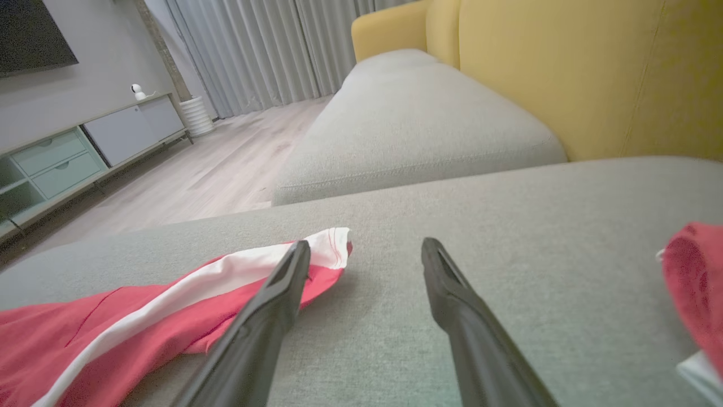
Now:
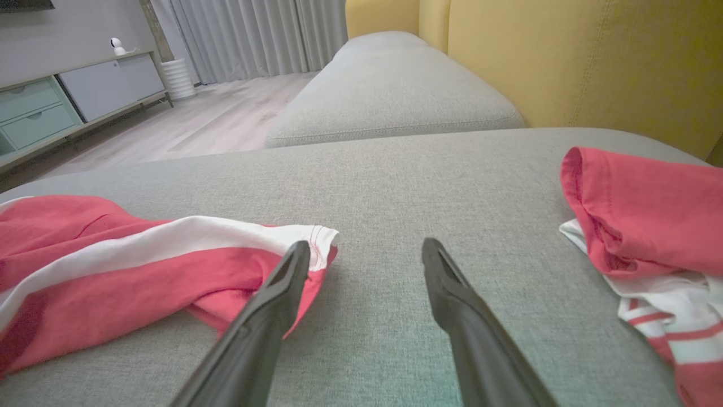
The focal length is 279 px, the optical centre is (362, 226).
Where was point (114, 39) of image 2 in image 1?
[134, 85]
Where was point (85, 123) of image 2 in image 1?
[109, 168]
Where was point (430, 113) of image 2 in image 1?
[451, 147]
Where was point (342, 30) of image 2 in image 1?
[350, 53]
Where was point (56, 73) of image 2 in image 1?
[81, 123]
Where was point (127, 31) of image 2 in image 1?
[146, 76]
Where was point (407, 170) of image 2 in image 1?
hidden
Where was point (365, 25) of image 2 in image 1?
[373, 46]
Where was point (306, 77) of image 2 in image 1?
[319, 102]
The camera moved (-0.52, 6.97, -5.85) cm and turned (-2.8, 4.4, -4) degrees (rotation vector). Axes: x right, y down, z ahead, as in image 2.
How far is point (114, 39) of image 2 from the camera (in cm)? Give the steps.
In image 1: (134, 85)
Lens distortion: too large to triangulate
Depth: about 214.0 cm
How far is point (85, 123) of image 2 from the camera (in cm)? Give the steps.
In image 1: (109, 168)
Lens distortion: too large to triangulate
Depth: about 178.4 cm
